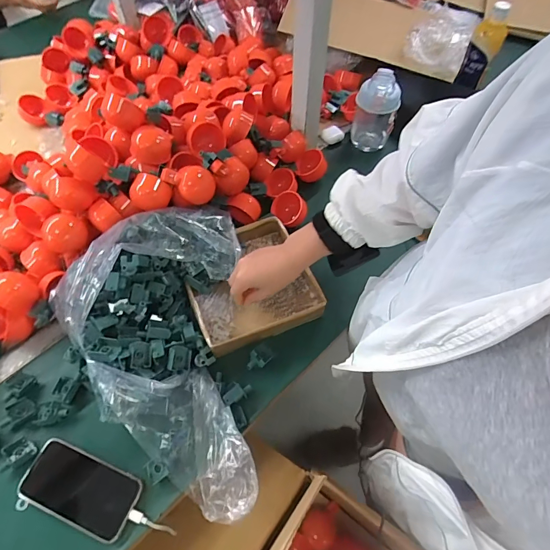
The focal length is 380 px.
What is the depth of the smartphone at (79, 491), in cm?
48.9
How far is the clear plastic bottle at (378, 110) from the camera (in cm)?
77.7
